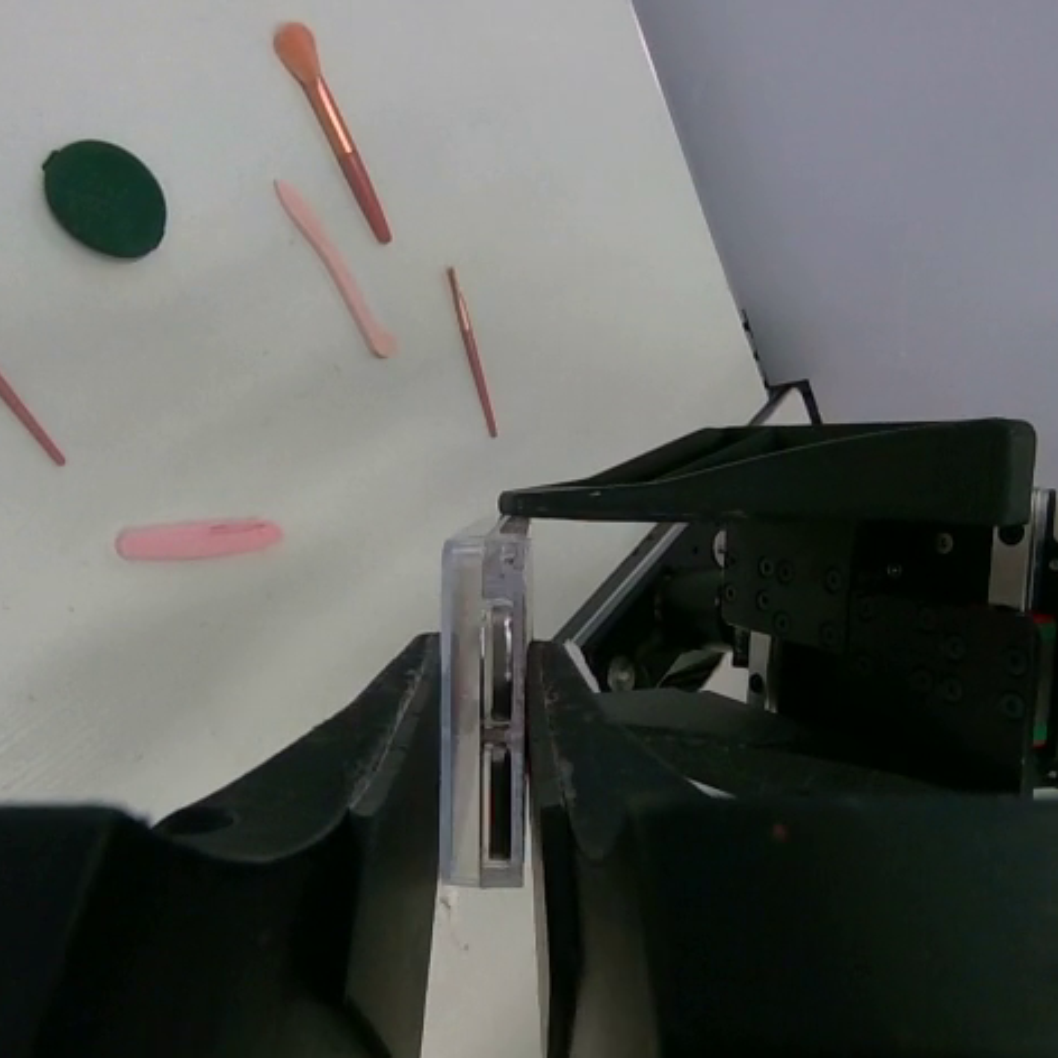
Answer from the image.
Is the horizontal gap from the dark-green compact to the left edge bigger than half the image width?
no
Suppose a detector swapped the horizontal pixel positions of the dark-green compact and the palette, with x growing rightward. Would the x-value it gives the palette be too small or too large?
too small
